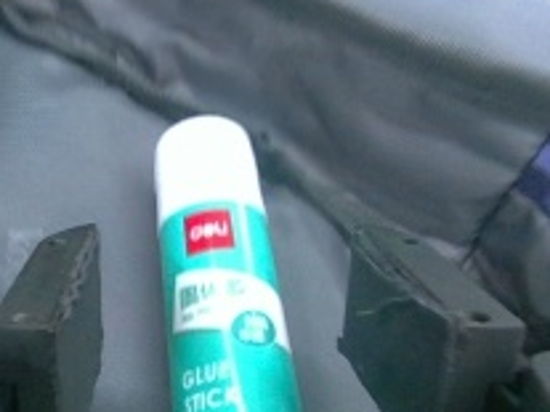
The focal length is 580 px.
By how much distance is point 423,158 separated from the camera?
0.152 metres

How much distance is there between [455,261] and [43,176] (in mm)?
112

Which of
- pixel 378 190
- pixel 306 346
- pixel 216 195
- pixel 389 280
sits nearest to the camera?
pixel 389 280

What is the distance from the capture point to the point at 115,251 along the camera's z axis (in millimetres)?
145

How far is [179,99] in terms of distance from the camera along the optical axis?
173 mm

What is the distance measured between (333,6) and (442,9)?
27 mm

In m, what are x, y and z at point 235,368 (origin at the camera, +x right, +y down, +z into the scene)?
(-0.006, 0.026, 0.090)

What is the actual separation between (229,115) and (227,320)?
9.2 cm

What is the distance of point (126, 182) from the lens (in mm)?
158

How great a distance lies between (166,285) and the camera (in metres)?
0.106

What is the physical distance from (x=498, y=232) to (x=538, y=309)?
0.064 ft

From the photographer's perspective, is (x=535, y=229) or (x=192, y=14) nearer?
(x=535, y=229)

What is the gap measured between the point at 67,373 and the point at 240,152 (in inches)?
2.83

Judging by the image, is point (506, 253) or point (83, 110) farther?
point (83, 110)

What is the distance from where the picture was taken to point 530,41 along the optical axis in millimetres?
152

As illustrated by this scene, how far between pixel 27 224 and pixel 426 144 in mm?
104

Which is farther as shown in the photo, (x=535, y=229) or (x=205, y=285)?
(x=535, y=229)

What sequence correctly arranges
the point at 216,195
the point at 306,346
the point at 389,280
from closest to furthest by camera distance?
the point at 389,280, the point at 216,195, the point at 306,346

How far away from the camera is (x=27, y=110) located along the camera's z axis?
16.8 centimetres

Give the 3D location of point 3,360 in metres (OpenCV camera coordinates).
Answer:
(-0.032, 0.018, 0.064)

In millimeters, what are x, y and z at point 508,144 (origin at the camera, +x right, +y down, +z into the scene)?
(52, -14, 142)

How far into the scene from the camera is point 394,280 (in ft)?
0.287

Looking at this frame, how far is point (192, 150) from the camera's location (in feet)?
0.414
